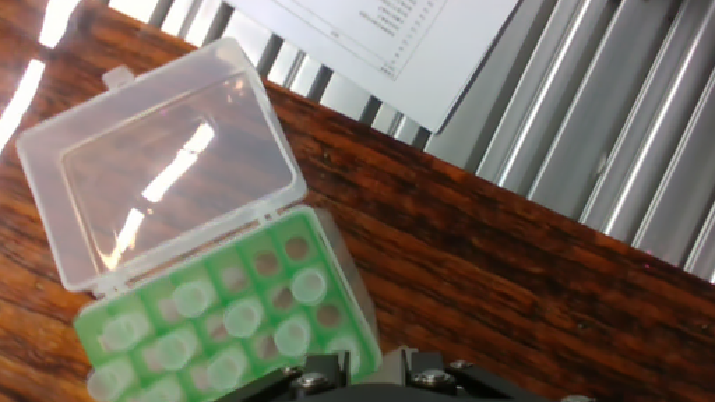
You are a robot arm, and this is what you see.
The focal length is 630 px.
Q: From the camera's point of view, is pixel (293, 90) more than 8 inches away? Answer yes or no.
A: Yes
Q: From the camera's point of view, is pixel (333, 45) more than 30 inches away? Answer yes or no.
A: No
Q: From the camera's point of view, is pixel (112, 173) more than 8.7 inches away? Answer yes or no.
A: Yes
